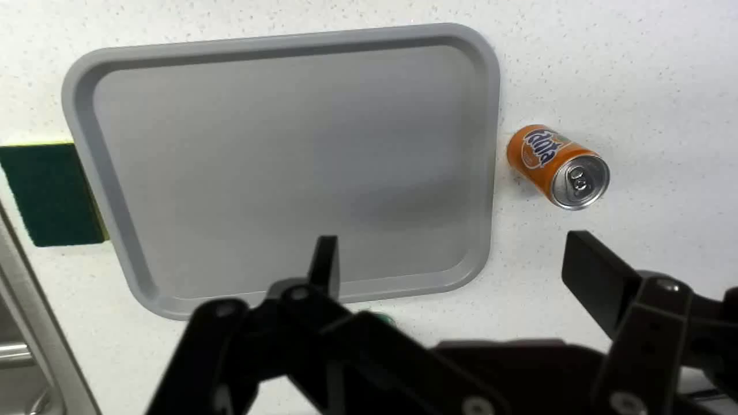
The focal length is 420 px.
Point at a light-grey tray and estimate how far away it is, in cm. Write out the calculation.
Location: (259, 167)
Opposite edges: (92, 188), (496, 157)
Size in pixels = √((496 − 92)² + (188 − 157)²) = 405 px
Actual size ≈ 41.5 cm
Depth = focal length × actual size ÷ size in pixels = 420 × 41.5 ÷ 405 = 43.0 cm
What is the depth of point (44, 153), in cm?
40.5
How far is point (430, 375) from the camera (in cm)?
7.7
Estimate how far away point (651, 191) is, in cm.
50.3
